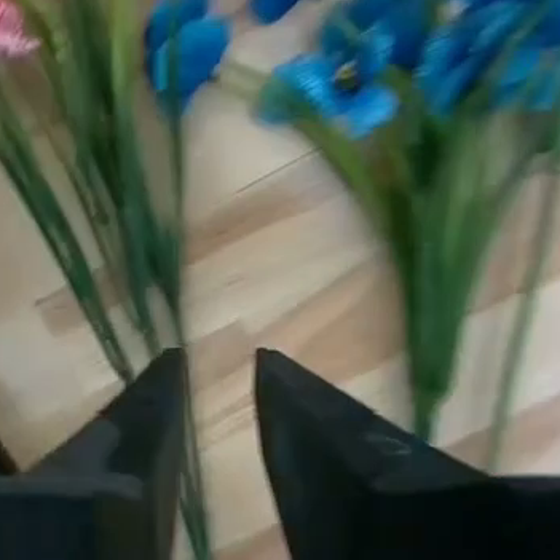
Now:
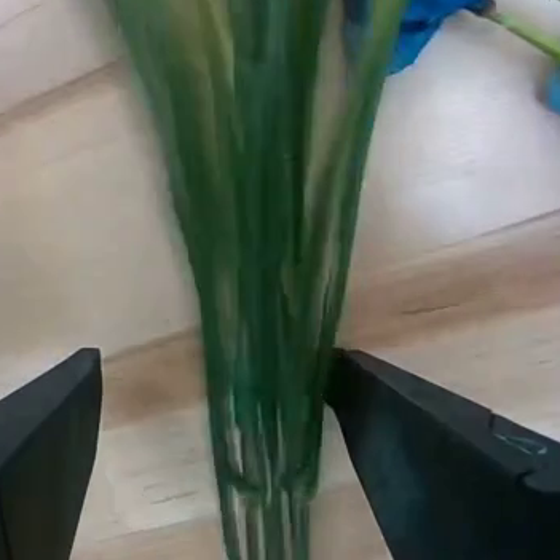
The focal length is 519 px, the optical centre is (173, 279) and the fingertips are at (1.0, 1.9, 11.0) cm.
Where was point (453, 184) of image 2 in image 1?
[220, 167]
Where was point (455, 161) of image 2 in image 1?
[218, 156]
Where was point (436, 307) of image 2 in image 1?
[221, 232]
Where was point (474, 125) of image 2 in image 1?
[225, 136]
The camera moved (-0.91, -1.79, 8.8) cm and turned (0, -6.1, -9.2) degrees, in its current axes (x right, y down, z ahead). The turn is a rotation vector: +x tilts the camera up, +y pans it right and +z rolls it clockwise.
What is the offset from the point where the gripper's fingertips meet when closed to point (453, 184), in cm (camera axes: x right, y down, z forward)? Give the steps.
Match in image 1: (220, 167)
Lens distortion: small
Corrected for the turn = (220, 167) rotated by (0, 6.1, 9.2) degrees = (294, 179)
Shift in x = 294 - 453 = -159 px
Pixels from centre = 294 - 173 = 121 px
Depth = (focal length * move right - pixels from centre * move ahead) / shift = (519 * (-0.91) - 121 * 8.8) / (-159) = (-472.29 - 1064.8) / (-159) = -1537.09 / (-159) = 9.7 cm
Right of the camera = (x - centre x) * depth / focal length = (453 - 173) * 9.7 / 519 = 5.2 cm
Down from the camera = (y - centre y) * depth / focal length = (184 - 279) * 9.7 / 519 = -1.8 cm
From the fingertips = (right, down, depth) - fingertips = (5.2, -1.8, 9.7) - (1.0, 1.9, 11.0) = (4.2, -3.7, -1.3) cm
Would the fingertips close on that exact spot? no
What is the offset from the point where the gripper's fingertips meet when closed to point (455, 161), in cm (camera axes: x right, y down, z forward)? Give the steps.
Match in image 1: (218, 156)
Lens distortion: small
Corrected for the turn = (218, 156) rotated by (0, 6.1, 9.2) degrees = (294, 167)
Shift in x = 294 - 455 = -161 px
Pixels from centre = 294 - 173 = 121 px
Depth = (focal length * move right - pixels from centre * move ahead) / shift = (519 * (-0.91) - 121 * 8.8) / (-161) = (-472.29 - 1064.8) / (-161) = -1537.09 / (-161) = 9.5 cm
Right of the camera = (x - centre x) * depth / focal length = (455 - 173) * 9.5 / 519 = 5.2 cm
Down from the camera = (y - centre y) * depth / focal length = (161 - 279) * 9.5 / 519 = -2.2 cm
From the fingertips = (right, down, depth) - fingertips = (5.2, -2.2, 9.5) - (1.0, 1.9, 11.0) = (4.2, -4.1, -1.5) cm
Would the fingertips close on that exact spot? no
